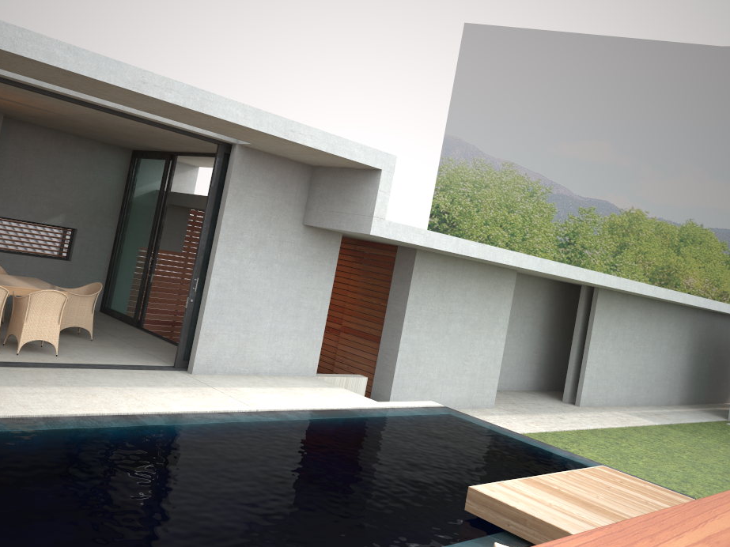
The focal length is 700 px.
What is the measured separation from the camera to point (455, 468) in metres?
7.70

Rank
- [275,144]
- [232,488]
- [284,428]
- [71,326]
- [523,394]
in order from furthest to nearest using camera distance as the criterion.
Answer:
[523,394], [71,326], [275,144], [284,428], [232,488]

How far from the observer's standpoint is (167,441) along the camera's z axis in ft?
21.9

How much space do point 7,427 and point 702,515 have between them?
20.8 ft

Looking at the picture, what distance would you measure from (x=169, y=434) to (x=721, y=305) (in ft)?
56.3

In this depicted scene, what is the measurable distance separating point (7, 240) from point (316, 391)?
6.55 metres

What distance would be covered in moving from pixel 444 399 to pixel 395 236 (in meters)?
4.95

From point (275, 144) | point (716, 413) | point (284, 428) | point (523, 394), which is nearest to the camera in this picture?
point (284, 428)

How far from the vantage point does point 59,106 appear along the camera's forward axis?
916cm

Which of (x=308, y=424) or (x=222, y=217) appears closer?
(x=308, y=424)

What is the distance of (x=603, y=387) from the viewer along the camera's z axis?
60.7 ft

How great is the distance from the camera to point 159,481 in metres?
5.65

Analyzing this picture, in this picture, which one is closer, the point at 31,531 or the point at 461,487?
the point at 31,531

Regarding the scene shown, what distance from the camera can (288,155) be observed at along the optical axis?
32.7ft

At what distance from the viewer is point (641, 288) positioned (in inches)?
624

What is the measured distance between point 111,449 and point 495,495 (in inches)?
131

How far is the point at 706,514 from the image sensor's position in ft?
3.75

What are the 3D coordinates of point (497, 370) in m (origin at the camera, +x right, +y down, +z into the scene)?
(2.77, 2.02, 14.97)

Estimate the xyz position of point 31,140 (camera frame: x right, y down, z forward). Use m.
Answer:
(-5.99, -2.39, 12.28)

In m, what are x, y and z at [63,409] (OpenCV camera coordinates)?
(-3.00, 1.34, 7.03)

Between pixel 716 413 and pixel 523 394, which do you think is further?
pixel 716 413

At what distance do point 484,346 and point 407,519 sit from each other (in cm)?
890

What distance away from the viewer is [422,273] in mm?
12871
